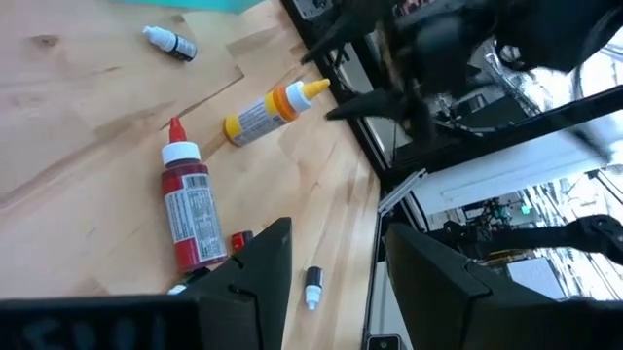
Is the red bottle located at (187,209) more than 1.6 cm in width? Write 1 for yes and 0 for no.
1
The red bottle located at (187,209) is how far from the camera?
22.2 cm
